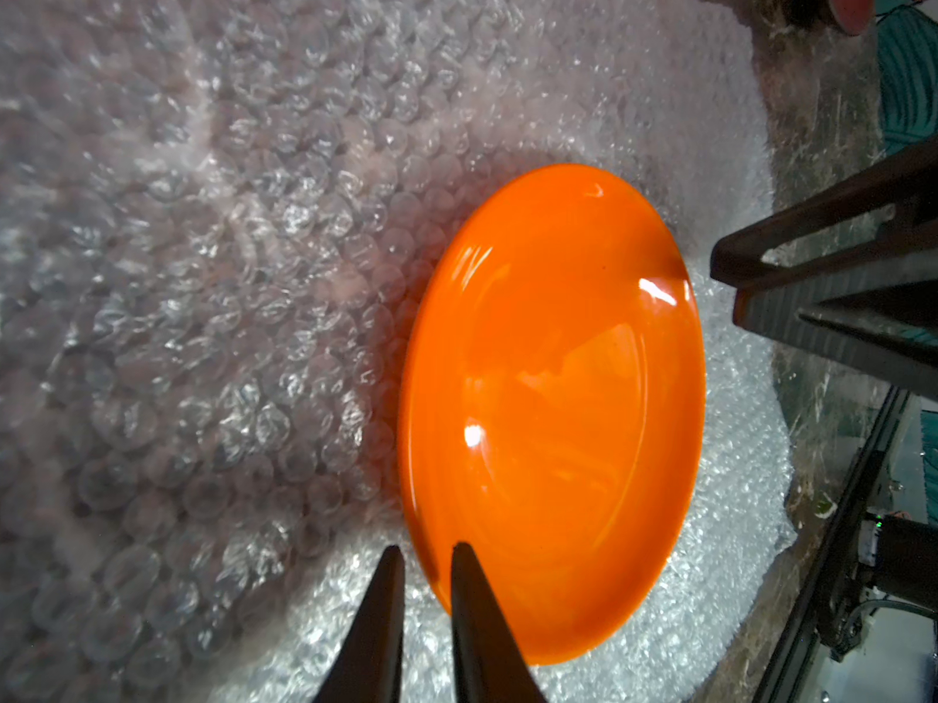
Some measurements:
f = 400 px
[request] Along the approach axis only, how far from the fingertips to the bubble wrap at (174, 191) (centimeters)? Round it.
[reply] 3
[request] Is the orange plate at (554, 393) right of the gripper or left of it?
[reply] right
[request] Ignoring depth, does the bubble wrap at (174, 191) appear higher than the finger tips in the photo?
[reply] yes
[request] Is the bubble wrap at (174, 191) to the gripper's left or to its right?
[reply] left
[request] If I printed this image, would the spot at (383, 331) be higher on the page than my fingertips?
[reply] yes
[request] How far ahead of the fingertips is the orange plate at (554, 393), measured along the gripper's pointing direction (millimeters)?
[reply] 54
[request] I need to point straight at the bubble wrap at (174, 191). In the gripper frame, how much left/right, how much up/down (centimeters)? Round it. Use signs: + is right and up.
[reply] (-6, 8)
